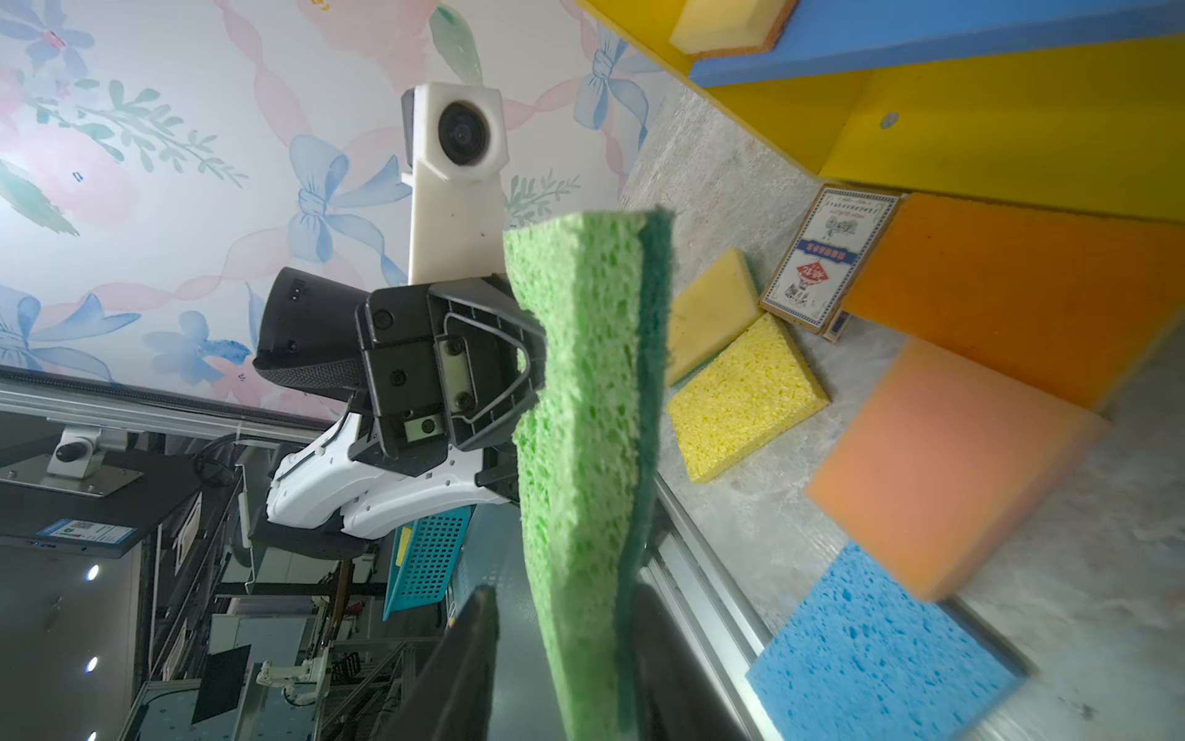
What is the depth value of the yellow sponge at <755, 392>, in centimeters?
30.9 centimeters
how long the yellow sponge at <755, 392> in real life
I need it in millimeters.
120 millimeters
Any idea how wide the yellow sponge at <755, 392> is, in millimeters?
74 millimeters
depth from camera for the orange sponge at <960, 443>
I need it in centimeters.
19.3 centimeters
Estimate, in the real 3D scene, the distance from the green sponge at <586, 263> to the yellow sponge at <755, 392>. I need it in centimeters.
27.6 centimeters
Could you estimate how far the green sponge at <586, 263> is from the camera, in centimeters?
7.3 centimeters
